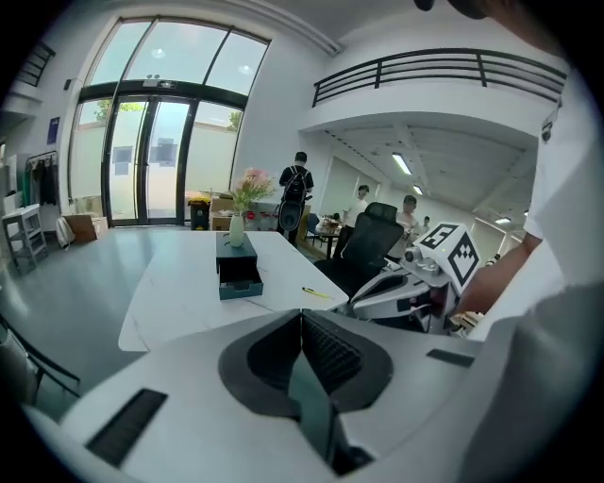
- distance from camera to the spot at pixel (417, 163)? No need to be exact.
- 273 centimeters
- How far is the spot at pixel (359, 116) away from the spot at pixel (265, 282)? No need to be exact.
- 249 centimeters
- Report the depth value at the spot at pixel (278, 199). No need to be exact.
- 311 centimeters
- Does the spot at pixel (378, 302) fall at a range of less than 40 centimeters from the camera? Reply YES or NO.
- YES
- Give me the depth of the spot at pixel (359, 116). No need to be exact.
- 162 centimeters
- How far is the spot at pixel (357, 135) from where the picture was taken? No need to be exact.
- 271 centimeters
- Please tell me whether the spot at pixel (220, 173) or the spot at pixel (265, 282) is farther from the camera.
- the spot at pixel (220, 173)
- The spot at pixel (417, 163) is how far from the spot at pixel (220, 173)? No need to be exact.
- 458 centimeters
